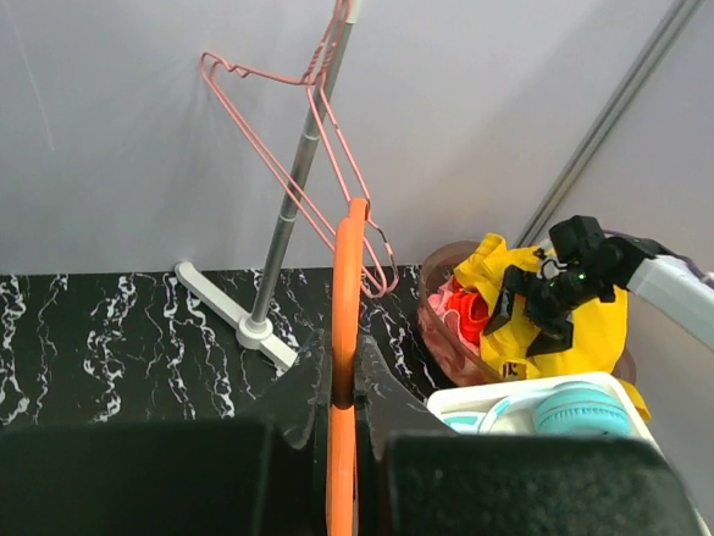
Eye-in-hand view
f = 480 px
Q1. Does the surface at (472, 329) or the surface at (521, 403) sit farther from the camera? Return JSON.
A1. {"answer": "surface at (472, 329)"}

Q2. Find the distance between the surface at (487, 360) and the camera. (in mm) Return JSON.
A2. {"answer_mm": 805}

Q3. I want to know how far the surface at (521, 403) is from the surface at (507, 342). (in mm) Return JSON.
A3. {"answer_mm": 331}

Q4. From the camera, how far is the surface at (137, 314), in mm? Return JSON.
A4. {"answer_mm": 761}

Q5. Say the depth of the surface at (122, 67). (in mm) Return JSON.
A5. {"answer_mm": 592}

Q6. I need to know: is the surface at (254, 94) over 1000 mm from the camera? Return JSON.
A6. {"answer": false}

